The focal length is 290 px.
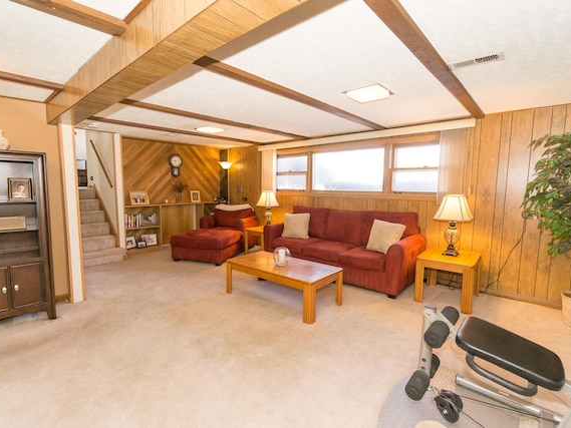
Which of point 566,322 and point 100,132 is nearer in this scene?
point 566,322

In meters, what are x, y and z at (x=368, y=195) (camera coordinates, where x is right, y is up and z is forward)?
(1.30, 0.28, 4.63)

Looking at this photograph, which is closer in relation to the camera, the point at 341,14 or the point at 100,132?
the point at 341,14

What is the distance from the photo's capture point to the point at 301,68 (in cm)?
220

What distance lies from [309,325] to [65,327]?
2.26 meters

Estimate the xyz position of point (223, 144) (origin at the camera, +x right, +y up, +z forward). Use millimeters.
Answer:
(-1335, 1484, 6289)

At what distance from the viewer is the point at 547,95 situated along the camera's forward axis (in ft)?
9.23

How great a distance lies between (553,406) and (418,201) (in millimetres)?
2680

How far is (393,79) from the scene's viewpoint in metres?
2.41

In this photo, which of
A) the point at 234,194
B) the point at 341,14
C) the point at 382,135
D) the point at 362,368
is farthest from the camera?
the point at 234,194

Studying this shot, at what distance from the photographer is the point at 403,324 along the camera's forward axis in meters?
2.82

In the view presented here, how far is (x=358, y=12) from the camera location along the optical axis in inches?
59.2

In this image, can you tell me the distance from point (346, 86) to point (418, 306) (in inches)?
95.7

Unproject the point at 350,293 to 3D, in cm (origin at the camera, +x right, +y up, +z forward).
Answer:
(80, -97, 363)

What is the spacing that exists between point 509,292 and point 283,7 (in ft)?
13.2

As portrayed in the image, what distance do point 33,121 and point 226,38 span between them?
2905 mm

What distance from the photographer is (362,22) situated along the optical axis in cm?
159

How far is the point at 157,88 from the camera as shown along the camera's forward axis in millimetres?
2625

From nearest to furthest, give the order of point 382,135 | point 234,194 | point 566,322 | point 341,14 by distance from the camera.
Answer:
point 341,14
point 566,322
point 382,135
point 234,194

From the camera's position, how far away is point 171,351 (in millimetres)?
2307

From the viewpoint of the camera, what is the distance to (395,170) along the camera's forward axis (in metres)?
4.39

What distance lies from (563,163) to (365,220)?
7.19 feet
